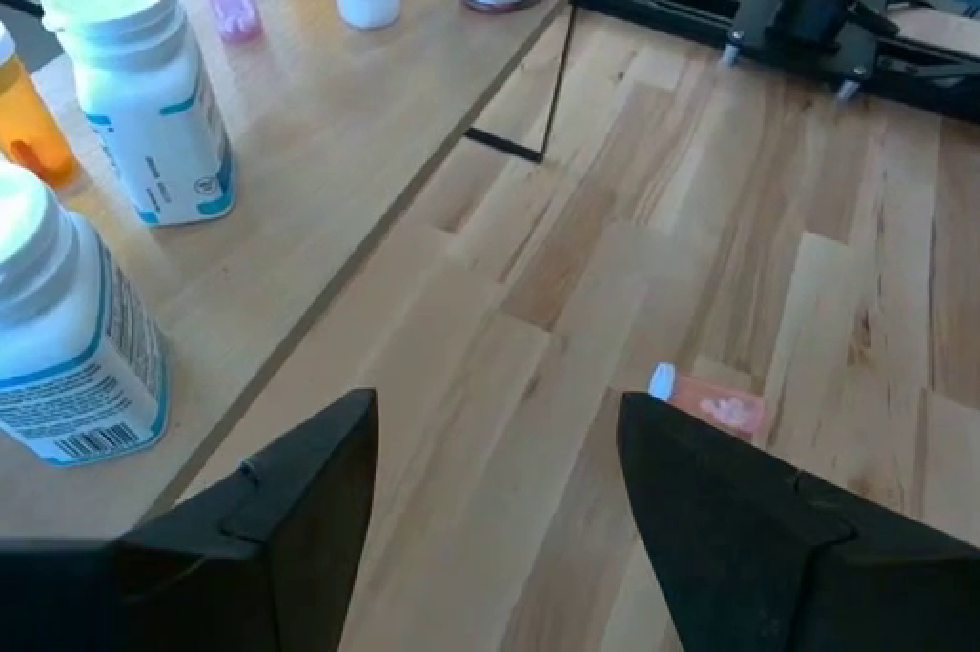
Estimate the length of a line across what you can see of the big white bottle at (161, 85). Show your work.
True span ≈ 4.1 cm
Opposite edges: (86, 115), (205, 68)
Span in the image = sqrt((205 - 86)^2 + (115 - 68)^2) = 128 px
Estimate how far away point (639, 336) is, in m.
0.400
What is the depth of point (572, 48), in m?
0.580
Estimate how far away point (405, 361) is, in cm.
38.4
